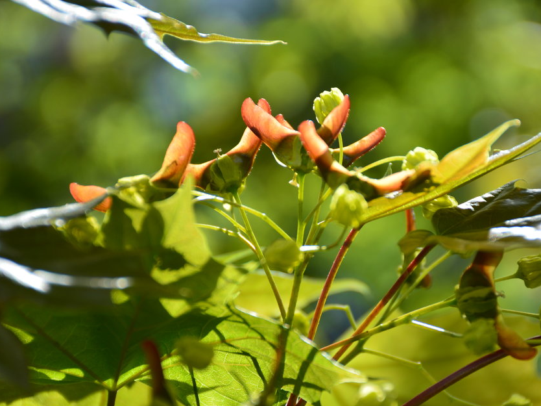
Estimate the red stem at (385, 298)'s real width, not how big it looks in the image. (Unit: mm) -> approx. 2 mm
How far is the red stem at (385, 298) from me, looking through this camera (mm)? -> approx. 221 mm
